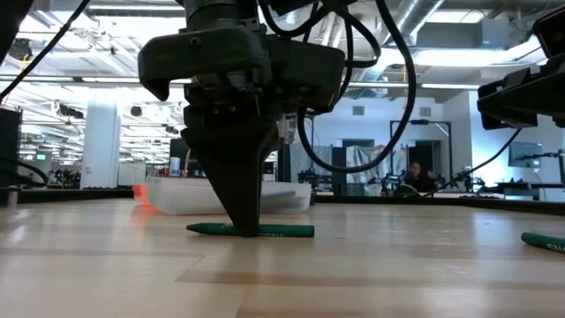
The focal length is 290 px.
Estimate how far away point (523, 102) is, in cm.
24.4
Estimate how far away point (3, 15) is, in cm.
34.0
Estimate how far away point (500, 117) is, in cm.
28.0
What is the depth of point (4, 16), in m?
0.342
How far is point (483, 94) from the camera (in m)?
0.356
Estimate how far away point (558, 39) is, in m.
0.280
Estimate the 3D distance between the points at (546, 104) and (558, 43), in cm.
9.3
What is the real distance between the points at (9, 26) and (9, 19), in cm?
0.9
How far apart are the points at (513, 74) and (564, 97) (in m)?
0.069
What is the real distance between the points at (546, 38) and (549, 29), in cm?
0.9
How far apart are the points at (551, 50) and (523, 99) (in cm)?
10.1
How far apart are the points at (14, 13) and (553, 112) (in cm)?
57.7
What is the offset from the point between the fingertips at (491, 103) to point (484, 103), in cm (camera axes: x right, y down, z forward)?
0.1, -0.2, 1.1
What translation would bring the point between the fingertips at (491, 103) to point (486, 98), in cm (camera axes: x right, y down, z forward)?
0.4, -0.7, 1.1
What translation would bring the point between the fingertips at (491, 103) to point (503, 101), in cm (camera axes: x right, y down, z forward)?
0.0, 0.0, -1.4
